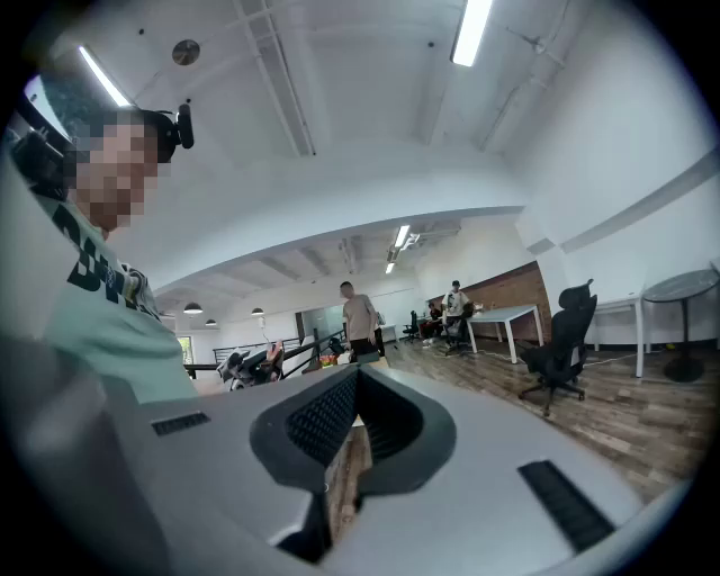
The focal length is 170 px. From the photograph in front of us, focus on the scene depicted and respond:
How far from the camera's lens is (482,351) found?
2977mm

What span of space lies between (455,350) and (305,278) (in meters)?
6.16

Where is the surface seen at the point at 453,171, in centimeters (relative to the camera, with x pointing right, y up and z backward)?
(119.4, 147.6, -178.8)

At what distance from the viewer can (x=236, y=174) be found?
2.00 metres

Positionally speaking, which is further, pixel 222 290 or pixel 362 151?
pixel 222 290

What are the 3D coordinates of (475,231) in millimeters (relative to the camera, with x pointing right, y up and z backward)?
(2529, 1216, -3264)

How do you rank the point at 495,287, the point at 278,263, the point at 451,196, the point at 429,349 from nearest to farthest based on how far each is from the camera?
the point at 451,196 → the point at 495,287 → the point at 429,349 → the point at 278,263

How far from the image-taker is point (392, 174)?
5.948ft

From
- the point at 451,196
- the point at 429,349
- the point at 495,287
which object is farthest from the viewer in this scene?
the point at 429,349

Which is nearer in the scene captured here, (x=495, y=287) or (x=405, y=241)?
(x=495, y=287)

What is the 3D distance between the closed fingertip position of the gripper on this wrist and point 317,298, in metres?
7.30

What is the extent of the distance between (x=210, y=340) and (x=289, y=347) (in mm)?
4666

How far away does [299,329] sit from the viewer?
7034mm

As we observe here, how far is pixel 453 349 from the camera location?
3690 millimetres

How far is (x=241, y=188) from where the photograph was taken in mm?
1943

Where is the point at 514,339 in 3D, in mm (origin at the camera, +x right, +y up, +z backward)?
(3097, -1075, -2659)

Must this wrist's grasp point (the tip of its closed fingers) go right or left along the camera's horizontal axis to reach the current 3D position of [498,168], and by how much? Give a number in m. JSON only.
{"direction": "right", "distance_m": 2.033}

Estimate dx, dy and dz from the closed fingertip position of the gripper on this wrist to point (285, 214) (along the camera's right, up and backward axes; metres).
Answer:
(-0.873, 0.884, -1.684)

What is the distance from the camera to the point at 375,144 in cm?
191.6

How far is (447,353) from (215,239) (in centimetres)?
479.0

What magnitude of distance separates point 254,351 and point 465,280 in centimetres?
485.4

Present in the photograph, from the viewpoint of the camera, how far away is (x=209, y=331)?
23.129 ft

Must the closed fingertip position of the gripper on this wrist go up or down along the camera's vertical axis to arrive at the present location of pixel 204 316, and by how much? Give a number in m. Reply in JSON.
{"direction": "down", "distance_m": 1.500}

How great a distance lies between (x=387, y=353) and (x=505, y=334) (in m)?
3.42

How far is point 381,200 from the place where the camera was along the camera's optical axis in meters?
1.75

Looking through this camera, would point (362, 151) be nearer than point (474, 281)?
Yes

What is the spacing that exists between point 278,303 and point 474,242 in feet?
24.79
